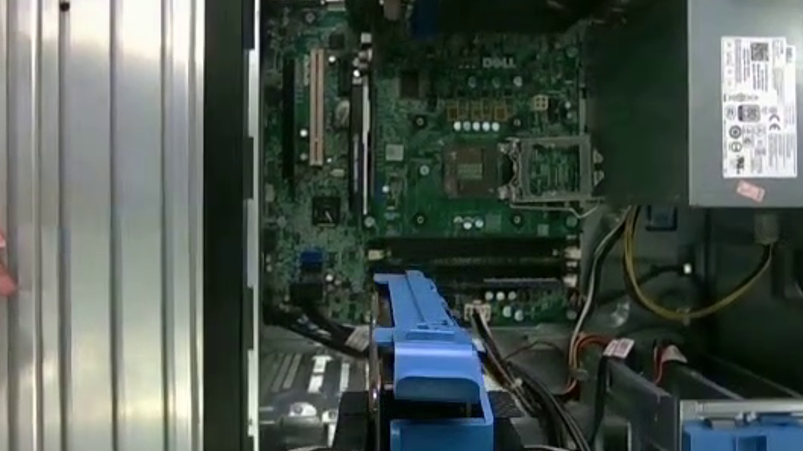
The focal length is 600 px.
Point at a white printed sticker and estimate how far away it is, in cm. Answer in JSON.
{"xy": [759, 126], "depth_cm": 32.9}
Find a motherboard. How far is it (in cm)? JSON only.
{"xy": [433, 154], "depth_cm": 46.5}
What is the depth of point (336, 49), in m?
0.46
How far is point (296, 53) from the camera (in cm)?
45.9
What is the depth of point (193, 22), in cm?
47.5
